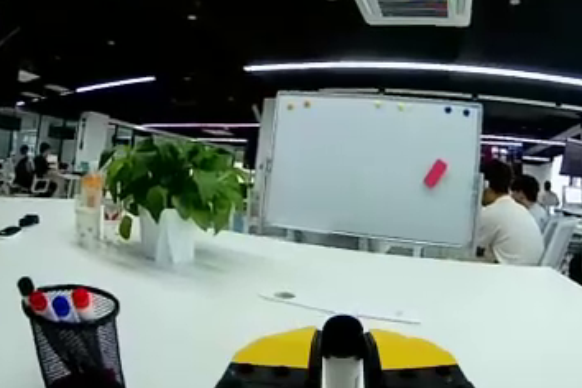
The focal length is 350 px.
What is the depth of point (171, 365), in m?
0.309
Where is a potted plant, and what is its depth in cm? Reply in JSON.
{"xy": [178, 184], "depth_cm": 69.8}
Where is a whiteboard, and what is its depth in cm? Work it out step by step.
Location: (354, 155)
Endpoints: (272, 158), (478, 175)
Apparent size = √((478 − 272)² + (175 − 158)²) = 207 px
Real size ≈ 88.8 cm
Depth = focal length × real size / apparent size = 350 × 88.8 / 207 = 150.1 cm
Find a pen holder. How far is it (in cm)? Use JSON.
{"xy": [79, 357], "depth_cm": 17.9}
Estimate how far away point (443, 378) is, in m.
0.073
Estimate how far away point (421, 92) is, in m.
4.835
